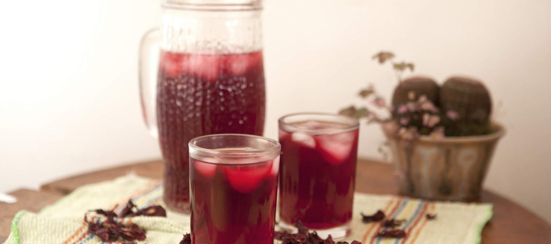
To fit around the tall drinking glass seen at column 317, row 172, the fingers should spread 6 centimetres.
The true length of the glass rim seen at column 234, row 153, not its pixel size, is 7 centimetres.
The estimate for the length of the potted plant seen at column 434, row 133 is 17 centimetres.
